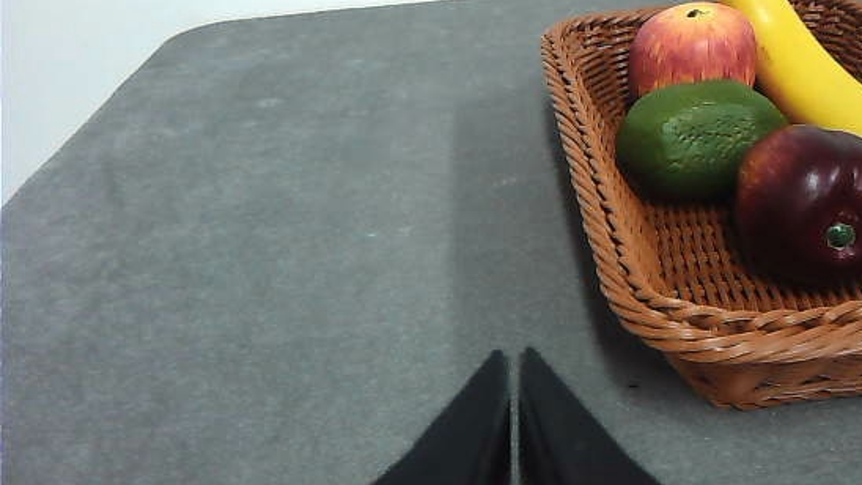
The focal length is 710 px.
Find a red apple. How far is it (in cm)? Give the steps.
Position in the image: (692, 46)
Edge pixels: (630, 52), (755, 41)
Size in pixels = √((755 − 630)² + (52 − 41)²) = 125 px
Actual size ≈ 6.4 cm
Depth = focal length × actual size / size in pixels = 710 × 6.4 / 125 = 36.4 cm
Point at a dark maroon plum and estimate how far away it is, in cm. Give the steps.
Position in the image: (821, 202)
Edge pixels: (806, 285), (838, 131)
Size in pixels = √((838 − 806)² + (285 − 131)²) = 157 px
Actual size ≈ 6.2 cm
Depth = focal length × actual size / size in pixels = 710 × 6.2 / 157 = 28.0 cm
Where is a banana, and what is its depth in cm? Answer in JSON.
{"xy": [810, 63], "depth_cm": 36.7}
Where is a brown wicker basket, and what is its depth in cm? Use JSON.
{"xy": [787, 331], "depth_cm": 20.6}
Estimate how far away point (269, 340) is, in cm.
30.4
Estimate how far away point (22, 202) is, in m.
0.42
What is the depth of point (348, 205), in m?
0.39
